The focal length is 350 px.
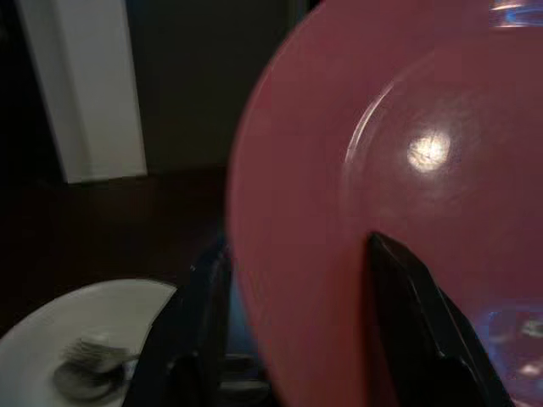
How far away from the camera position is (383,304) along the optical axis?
92 mm

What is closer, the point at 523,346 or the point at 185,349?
the point at 185,349

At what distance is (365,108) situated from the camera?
0.396 feet

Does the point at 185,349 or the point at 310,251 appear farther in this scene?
the point at 310,251

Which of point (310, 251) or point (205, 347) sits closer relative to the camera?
point (205, 347)

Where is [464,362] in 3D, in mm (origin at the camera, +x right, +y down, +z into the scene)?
(36, 30, 64)

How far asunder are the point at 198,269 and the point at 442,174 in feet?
0.280

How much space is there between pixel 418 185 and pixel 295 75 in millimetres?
54

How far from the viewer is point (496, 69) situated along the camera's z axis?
123 mm

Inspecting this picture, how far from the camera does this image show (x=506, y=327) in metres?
0.101

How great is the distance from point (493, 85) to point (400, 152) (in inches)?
1.70

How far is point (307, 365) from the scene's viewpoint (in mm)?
85

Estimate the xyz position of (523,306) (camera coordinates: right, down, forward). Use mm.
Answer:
(75, 31, 102)

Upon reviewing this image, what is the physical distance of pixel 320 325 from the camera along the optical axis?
9.3cm

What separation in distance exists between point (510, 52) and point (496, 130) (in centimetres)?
3.2

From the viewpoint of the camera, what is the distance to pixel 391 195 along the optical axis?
114 millimetres

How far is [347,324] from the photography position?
97 millimetres

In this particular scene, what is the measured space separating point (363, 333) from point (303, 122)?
6.6 centimetres

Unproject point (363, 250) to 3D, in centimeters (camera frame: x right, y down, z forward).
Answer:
(2.8, 1.5, 10.9)

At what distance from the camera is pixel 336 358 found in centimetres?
9.1

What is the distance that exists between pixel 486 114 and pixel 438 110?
1.7cm
